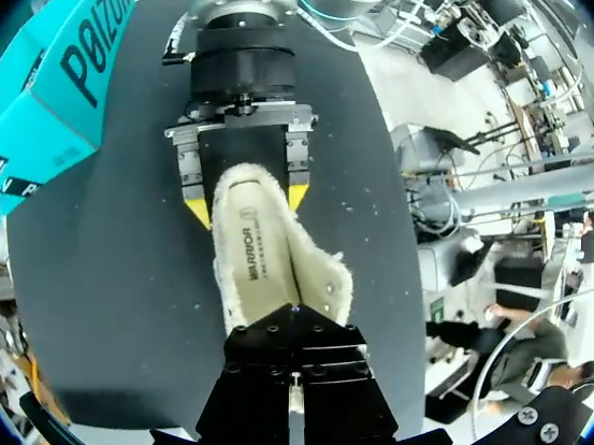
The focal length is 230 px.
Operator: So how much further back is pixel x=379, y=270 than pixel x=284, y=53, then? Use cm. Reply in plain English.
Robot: The depth of pixel x=379, y=270 exceeds that of pixel x=284, y=53 by 15.6 centimetres.
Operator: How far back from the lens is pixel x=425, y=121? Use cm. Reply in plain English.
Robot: The z-distance from the camera to pixel x=425, y=121 is 140.3 centimetres.
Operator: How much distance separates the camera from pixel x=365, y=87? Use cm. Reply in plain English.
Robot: The camera is separated from pixel x=365, y=87 by 31.2 centimetres.
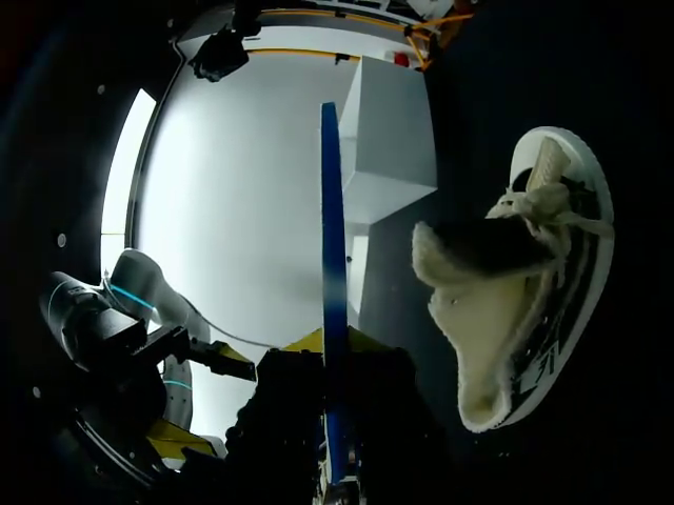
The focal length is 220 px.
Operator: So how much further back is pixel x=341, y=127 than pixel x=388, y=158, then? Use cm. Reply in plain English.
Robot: The depth of pixel x=341, y=127 exceeds that of pixel x=388, y=158 by 31.6 centimetres.
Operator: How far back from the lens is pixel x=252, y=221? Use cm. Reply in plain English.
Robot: The z-distance from the camera to pixel x=252, y=221 is 145.0 centimetres.
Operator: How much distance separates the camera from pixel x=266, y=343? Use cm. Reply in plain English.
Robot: The camera is separated from pixel x=266, y=343 by 146.9 centimetres.
